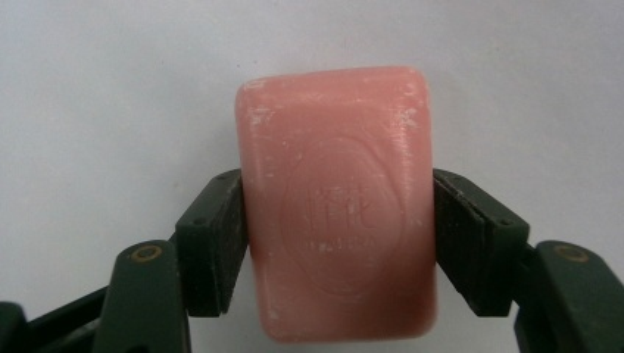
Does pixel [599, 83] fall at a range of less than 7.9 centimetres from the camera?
no
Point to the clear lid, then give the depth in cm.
no clear lid in view
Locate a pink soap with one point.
[339, 199]
